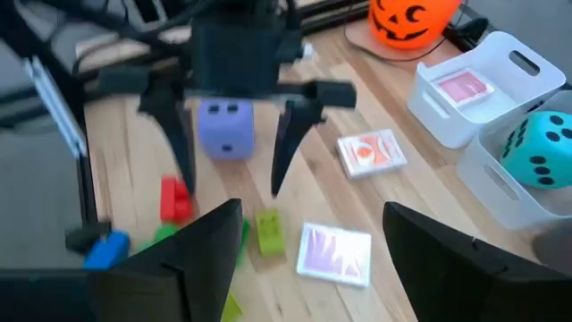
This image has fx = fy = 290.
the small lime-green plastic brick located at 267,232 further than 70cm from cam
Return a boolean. False
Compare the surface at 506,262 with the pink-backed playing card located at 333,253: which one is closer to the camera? The surface at 506,262 is the nearer one.
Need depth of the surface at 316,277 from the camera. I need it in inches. Its depth is about 14.7in.
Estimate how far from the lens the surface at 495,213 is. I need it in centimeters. Around 41.2cm.
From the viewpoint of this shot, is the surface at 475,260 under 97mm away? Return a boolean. True
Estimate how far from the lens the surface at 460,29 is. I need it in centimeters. It's roughly 58.2cm from the lens.
